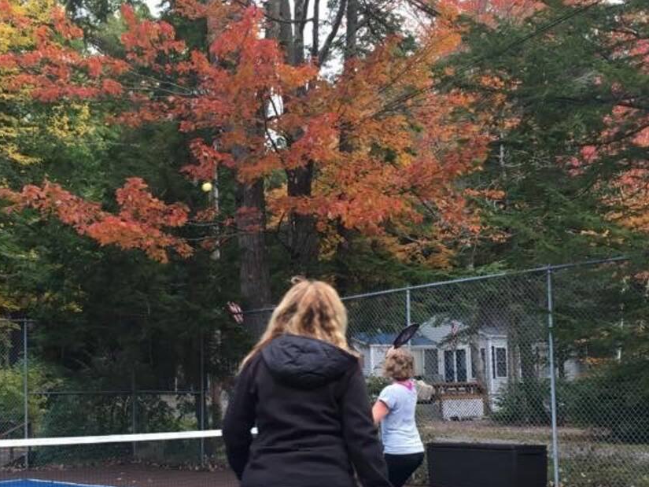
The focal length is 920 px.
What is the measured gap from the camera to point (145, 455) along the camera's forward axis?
1937cm

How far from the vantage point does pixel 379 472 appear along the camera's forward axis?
11.9 ft

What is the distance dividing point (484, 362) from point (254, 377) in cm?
1197

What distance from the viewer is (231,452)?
3.83m

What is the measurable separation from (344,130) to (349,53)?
7.70 ft

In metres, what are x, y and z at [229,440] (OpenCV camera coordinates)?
(-0.40, 0.83, 3.80)

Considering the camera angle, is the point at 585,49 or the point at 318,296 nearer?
the point at 318,296

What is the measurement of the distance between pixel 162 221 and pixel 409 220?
5133 mm

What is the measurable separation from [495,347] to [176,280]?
7176 millimetres

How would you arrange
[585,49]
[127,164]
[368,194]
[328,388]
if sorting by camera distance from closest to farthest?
[328,388] < [585,49] < [368,194] < [127,164]

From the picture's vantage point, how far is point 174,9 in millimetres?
18339

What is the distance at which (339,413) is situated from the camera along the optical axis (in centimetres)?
367

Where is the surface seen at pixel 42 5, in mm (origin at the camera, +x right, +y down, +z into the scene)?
(-7374, -6245, 24023)

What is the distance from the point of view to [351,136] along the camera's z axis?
16491 mm

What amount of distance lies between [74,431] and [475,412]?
337 inches

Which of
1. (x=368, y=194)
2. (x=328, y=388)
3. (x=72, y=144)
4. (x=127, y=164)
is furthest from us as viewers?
(x=72, y=144)

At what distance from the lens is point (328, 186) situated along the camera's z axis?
16.8 metres

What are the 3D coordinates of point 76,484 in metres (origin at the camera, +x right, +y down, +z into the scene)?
(-4.21, 4.10, 15.16)

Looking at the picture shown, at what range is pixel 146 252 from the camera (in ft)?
56.2

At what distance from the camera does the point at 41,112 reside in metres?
24.4

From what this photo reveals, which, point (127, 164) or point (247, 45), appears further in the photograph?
point (127, 164)

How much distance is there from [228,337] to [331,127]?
5.62m

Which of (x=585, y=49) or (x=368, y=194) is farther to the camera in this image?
(x=368, y=194)
